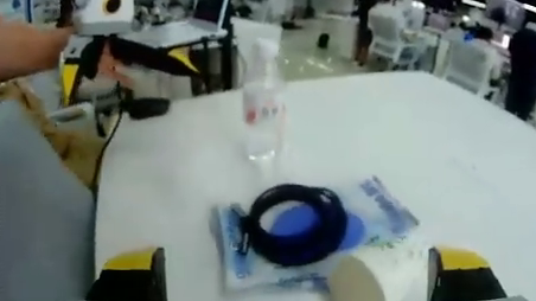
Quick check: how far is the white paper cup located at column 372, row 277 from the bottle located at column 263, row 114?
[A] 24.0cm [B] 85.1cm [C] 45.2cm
A
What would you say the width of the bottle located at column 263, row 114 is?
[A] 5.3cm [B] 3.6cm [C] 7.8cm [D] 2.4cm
A
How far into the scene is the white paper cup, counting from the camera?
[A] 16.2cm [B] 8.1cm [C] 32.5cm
A
